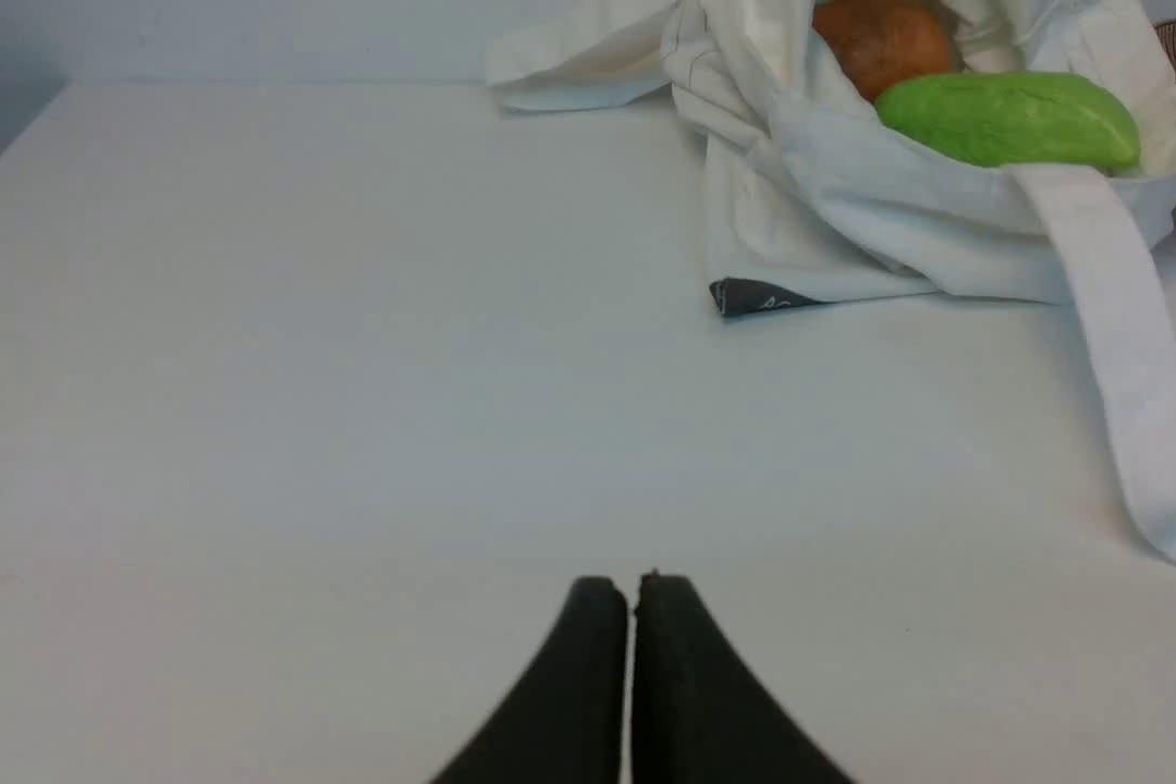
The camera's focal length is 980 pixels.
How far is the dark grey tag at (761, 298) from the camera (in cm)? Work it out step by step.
True span ~ 4.1 cm
Opposite edges: (713, 298), (812, 298)
Apparent span = 812 - 713 = 99 px
Distance = focal length * true span / apparent span = 980 * 4.1 / 99 = 40.6 cm
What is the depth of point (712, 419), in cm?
34.7
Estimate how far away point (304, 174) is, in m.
0.475
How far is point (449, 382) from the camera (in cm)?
36.1
